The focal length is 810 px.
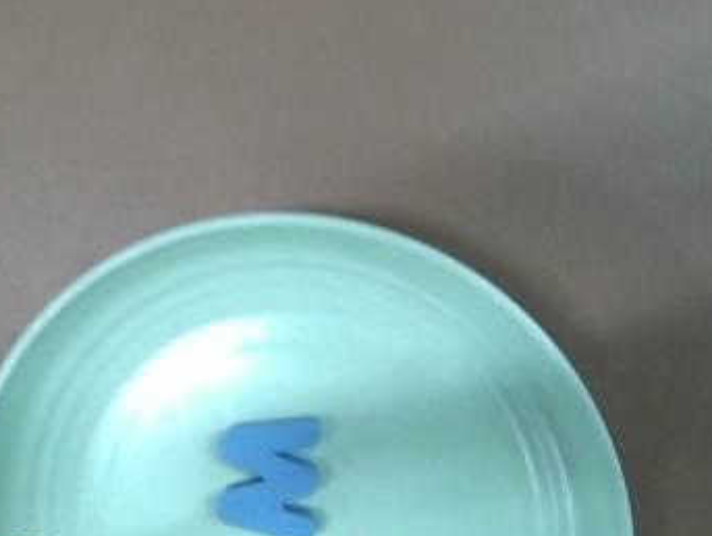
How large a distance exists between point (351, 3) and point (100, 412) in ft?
0.495

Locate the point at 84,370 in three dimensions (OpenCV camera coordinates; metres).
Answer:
(-0.086, 0.032, 0.245)

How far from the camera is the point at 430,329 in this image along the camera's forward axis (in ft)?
0.798

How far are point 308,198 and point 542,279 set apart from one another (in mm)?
76

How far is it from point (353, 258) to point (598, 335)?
0.079 metres

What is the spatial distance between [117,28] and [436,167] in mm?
111

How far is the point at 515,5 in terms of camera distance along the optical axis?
0.253m

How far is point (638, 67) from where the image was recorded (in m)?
0.253

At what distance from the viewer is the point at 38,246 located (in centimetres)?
25.6

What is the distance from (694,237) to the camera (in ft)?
0.831

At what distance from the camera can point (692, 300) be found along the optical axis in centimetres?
25.4

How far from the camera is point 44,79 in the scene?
255mm

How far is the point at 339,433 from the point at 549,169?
10.3 centimetres

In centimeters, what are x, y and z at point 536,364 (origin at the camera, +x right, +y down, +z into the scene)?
(5.0, 2.7, 23.4)

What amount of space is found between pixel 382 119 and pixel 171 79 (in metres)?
0.068

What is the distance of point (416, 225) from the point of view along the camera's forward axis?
0.254 meters

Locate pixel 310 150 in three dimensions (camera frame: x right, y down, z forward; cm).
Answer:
(-1.5, -3.7, 25.4)

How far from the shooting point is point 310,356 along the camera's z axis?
0.819 feet
